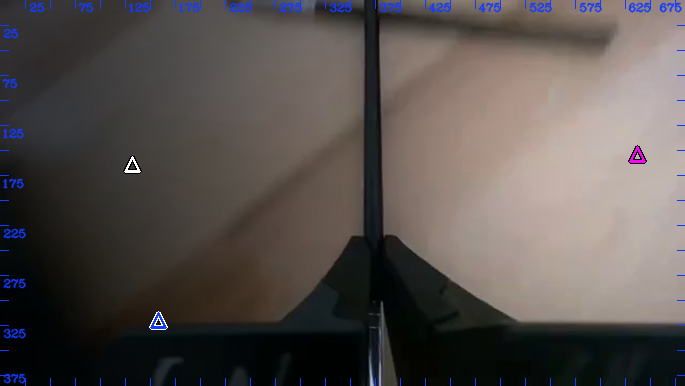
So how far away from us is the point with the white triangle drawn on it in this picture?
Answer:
115 mm.
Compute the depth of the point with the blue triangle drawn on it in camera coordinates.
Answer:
104 mm.
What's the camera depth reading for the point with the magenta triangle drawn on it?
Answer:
111 mm.
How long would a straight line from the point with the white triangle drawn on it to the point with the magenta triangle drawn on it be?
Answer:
166 mm.
